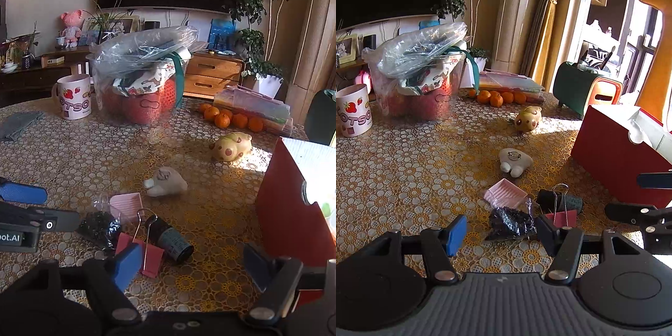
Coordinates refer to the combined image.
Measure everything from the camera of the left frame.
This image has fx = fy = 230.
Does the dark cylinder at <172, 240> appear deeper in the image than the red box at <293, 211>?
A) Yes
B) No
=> A
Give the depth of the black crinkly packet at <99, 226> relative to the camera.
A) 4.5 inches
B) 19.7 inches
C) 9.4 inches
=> C
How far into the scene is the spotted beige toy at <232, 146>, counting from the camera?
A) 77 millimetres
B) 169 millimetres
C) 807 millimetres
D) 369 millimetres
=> D
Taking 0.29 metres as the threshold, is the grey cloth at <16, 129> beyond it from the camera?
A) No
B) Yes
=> B
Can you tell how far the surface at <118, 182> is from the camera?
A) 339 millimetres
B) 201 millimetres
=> A
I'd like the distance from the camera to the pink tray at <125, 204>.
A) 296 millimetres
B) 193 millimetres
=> A
